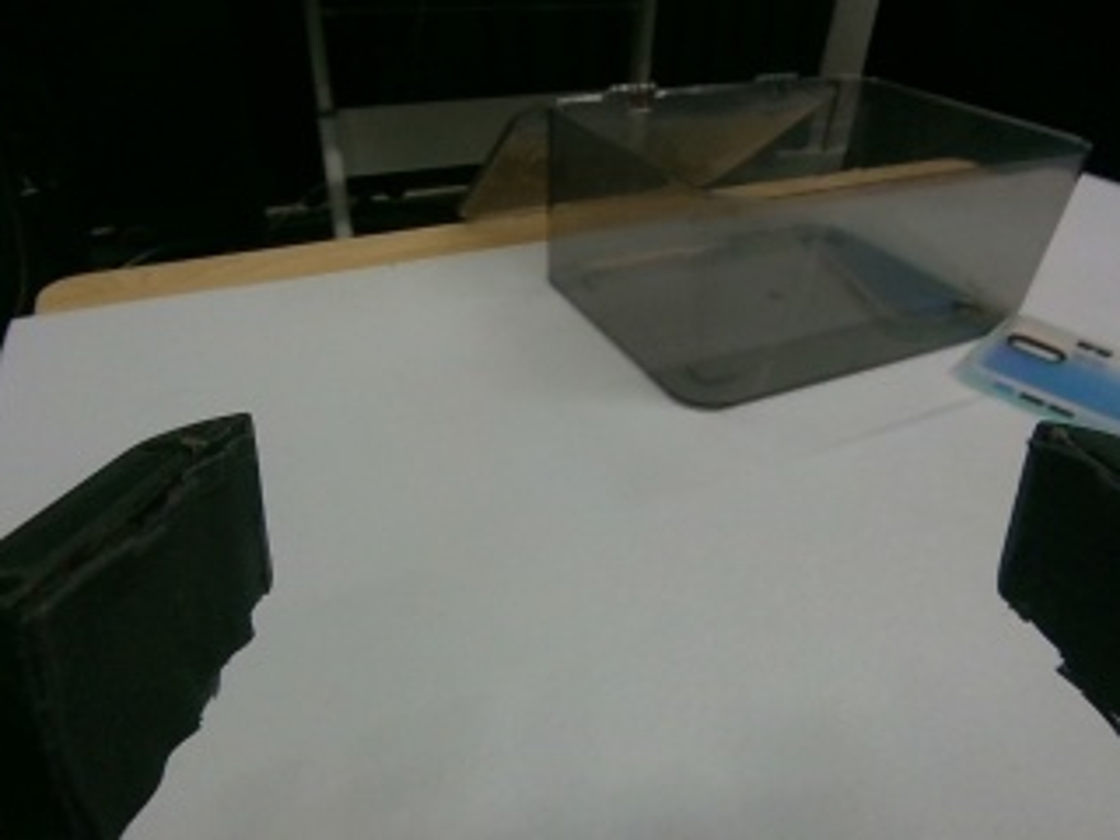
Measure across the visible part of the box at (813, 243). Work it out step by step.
Real size ~ 25.6 cm
Edge pixels: (551, 243), (1048, 243)
Size in pixels = 1048 - 551 = 497 px
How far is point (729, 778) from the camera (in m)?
0.205
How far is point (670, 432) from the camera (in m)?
0.331
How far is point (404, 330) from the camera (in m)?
0.398
